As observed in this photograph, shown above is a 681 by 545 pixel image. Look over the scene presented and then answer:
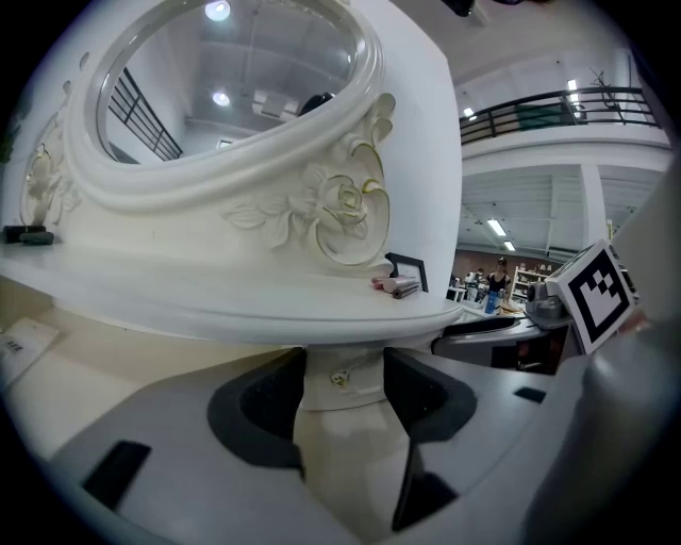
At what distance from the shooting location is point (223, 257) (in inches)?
5.85

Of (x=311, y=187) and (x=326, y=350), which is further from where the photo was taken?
(x=311, y=187)

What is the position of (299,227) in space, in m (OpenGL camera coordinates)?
(-0.051, 0.049, -0.180)

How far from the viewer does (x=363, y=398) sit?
4.13 inches

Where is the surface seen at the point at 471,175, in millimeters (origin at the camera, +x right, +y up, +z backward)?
(1859, 1367, -1751)

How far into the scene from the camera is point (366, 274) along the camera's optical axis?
0.766ft

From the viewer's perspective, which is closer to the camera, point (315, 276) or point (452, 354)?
point (452, 354)

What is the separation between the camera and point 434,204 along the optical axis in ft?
1.18

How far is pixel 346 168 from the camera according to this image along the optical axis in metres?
0.20

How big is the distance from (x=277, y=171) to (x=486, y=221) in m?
4.69

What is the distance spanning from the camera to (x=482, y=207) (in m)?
2.65

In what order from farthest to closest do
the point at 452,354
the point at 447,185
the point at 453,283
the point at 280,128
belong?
the point at 453,283, the point at 447,185, the point at 280,128, the point at 452,354

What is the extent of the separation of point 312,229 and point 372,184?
113mm

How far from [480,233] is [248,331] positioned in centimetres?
525.0

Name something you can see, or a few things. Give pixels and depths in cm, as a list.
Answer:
- gold knob [338,378]: 9.8 cm

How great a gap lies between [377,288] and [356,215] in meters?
0.10

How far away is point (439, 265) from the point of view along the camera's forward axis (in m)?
0.40

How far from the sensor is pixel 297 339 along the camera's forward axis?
0.239ft
